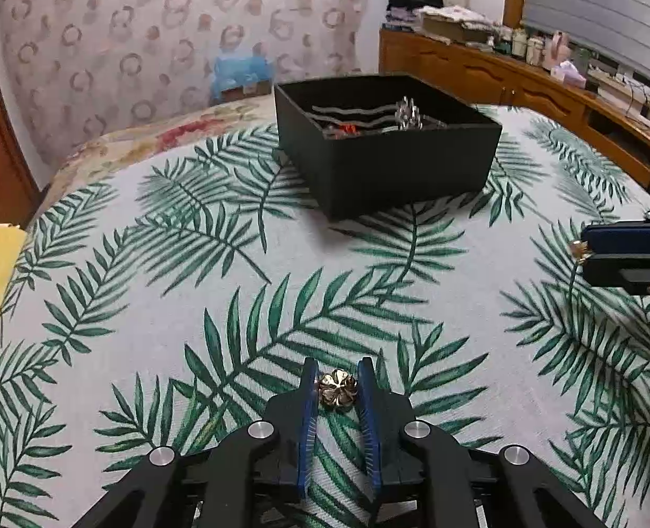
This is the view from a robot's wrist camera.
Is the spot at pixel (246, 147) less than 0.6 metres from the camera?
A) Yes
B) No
A)

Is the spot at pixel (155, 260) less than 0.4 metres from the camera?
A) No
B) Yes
B)

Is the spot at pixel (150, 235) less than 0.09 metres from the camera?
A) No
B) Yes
A)

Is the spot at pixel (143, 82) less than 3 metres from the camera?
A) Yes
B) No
A)

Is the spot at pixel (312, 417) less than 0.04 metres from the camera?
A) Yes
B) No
B)

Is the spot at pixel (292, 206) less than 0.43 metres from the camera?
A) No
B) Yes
B)

